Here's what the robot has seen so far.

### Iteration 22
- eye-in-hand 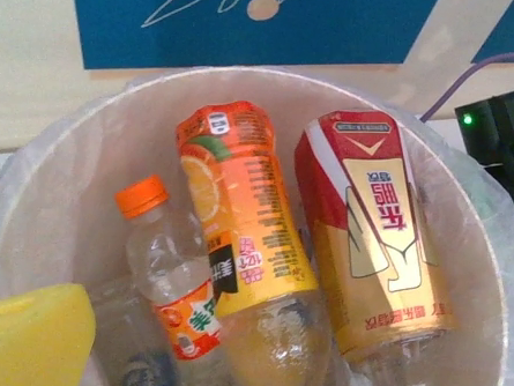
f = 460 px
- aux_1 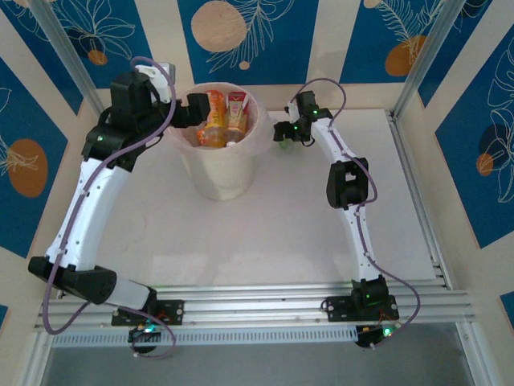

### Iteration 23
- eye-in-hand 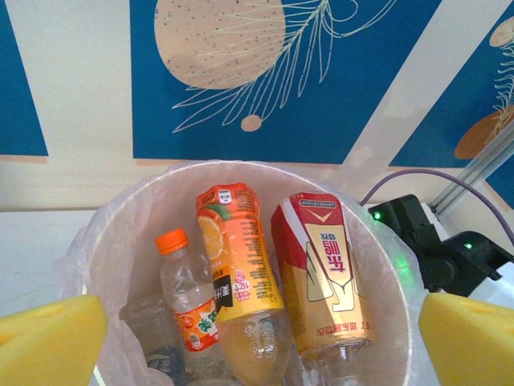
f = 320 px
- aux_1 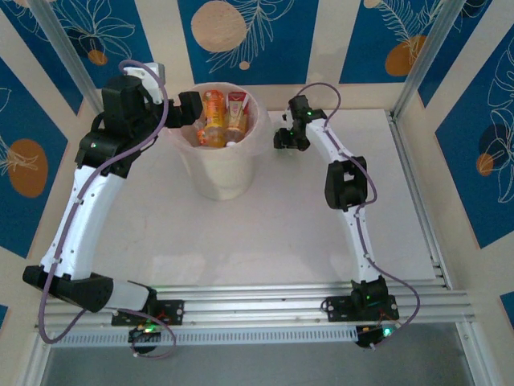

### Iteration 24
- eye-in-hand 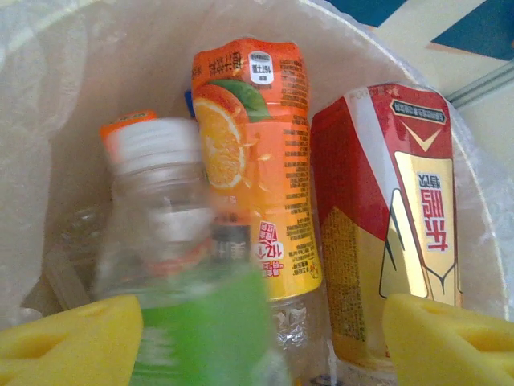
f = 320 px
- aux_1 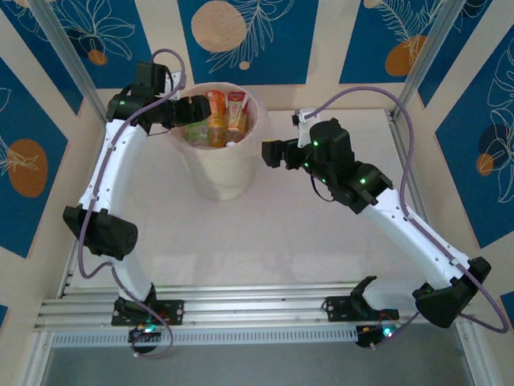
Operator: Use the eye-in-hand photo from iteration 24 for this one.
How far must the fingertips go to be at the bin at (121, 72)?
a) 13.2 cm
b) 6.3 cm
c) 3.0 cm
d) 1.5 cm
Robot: a
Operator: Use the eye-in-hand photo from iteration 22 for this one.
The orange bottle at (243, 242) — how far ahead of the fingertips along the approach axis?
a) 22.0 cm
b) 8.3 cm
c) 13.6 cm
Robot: c
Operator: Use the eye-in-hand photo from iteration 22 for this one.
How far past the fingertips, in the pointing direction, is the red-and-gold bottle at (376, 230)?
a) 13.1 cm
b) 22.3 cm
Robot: a
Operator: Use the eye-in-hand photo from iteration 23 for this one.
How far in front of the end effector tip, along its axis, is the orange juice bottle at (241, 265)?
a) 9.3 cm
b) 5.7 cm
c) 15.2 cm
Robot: c
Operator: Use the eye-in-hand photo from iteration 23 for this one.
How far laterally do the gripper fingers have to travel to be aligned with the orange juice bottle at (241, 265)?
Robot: Left 1.7 cm
